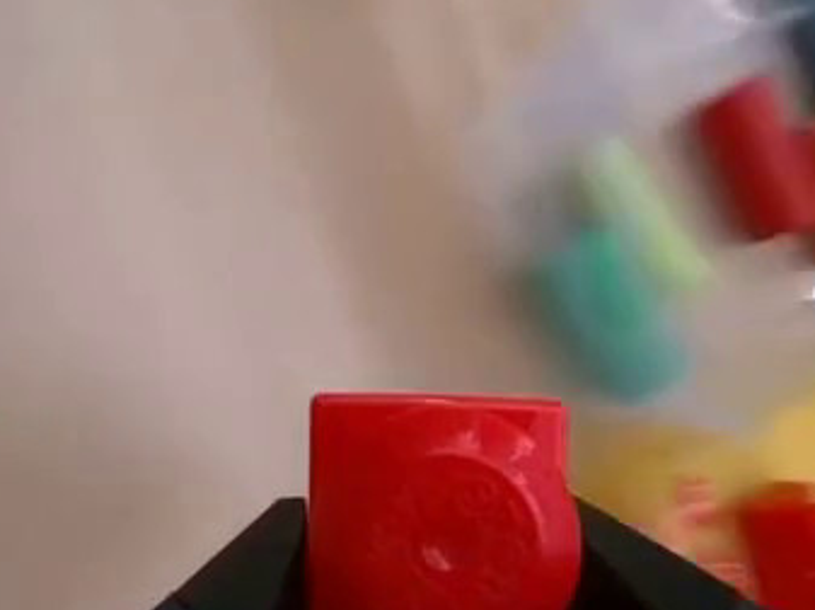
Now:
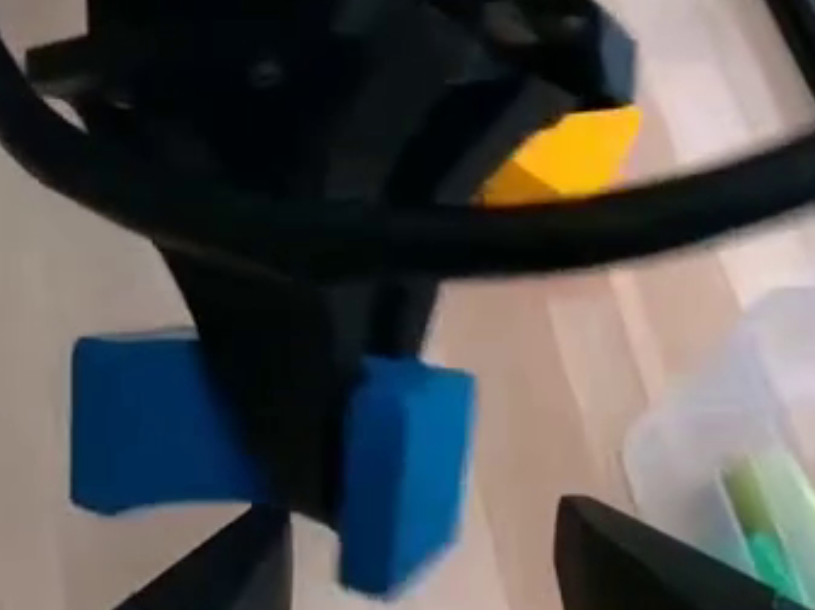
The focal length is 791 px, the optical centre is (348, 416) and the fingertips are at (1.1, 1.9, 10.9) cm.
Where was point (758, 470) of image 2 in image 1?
[590, 168]
